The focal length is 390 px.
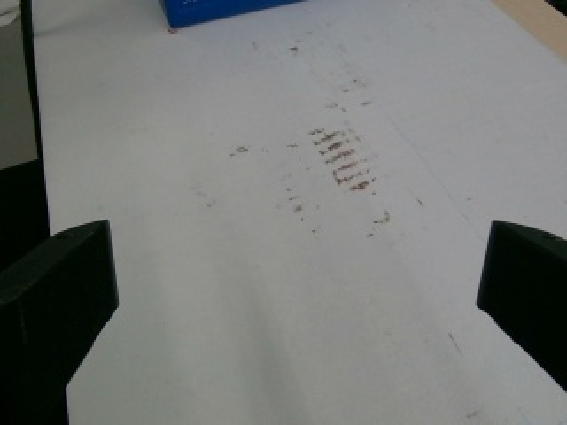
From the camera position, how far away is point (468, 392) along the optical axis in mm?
236

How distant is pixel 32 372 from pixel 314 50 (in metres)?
0.399

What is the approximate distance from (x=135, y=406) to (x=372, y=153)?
25.7cm

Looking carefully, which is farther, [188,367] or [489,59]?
[489,59]

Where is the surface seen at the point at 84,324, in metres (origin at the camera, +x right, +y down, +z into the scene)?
(-0.041, 0.023, 0.077)

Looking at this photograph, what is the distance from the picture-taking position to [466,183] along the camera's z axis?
31.8 centimetres

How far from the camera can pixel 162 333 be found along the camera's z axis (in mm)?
249

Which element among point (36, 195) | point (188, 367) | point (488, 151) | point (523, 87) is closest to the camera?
point (188, 367)

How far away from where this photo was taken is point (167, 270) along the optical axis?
0.890 feet

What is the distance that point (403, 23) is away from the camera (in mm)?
427

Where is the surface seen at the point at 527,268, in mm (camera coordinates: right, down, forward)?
(53, 12, 86)

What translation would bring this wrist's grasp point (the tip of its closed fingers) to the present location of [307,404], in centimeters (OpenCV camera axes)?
(1.2, 10.8, 11.7)

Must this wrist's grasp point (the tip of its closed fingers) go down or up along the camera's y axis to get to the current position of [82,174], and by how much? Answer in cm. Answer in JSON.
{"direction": "up", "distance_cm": 3.8}

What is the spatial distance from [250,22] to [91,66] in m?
0.177

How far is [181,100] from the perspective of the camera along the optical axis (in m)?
0.360

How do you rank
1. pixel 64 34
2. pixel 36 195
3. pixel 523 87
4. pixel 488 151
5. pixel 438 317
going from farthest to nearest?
pixel 36 195
pixel 64 34
pixel 523 87
pixel 488 151
pixel 438 317

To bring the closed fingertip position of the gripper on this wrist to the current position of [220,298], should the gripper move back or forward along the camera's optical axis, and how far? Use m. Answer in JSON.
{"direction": "forward", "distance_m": 0.149}

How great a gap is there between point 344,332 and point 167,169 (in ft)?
0.621

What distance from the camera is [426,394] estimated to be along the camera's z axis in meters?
0.235

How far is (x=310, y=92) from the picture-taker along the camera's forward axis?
1.207ft

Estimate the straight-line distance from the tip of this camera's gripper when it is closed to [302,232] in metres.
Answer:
0.178

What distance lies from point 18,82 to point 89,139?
4.234ft

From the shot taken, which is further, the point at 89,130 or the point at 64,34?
the point at 64,34

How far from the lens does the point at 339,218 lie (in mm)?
297

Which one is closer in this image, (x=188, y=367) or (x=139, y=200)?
(x=188, y=367)

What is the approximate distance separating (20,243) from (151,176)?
21.9cm

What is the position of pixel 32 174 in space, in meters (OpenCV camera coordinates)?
(-0.309, -0.047, 0.455)
